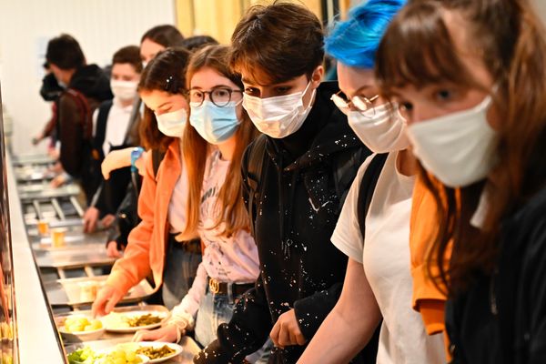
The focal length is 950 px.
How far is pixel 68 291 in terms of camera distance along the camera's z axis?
13.2 feet

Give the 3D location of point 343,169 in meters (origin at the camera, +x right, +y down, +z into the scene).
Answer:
(0.16, -0.03, 2.20)

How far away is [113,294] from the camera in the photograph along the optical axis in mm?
3594

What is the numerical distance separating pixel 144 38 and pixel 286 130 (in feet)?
10.0

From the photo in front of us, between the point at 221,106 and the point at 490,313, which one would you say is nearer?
the point at 490,313

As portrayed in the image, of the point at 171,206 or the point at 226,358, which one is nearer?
the point at 226,358

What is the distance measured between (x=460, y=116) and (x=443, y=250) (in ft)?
0.89

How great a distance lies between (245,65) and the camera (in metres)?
2.24

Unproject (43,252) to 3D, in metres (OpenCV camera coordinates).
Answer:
(-1.22, 0.37, 5.03)

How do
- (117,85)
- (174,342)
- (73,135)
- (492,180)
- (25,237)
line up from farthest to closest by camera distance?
1. (73,135)
2. (117,85)
3. (25,237)
4. (174,342)
5. (492,180)

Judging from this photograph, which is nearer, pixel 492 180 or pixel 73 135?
pixel 492 180

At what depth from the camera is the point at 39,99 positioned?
41.1 feet

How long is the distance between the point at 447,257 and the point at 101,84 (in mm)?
6136

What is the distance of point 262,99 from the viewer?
7.45 feet

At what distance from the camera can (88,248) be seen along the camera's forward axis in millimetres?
5113

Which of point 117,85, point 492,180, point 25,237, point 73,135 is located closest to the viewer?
point 492,180

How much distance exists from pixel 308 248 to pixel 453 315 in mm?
1019

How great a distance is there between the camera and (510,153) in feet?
3.54

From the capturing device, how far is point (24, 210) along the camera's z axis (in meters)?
6.93

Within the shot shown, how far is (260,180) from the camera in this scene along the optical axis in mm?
2428

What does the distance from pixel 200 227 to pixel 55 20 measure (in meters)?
9.64

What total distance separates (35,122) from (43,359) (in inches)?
418

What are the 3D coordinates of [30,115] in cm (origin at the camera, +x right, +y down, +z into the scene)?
(-320, -88, 1252)
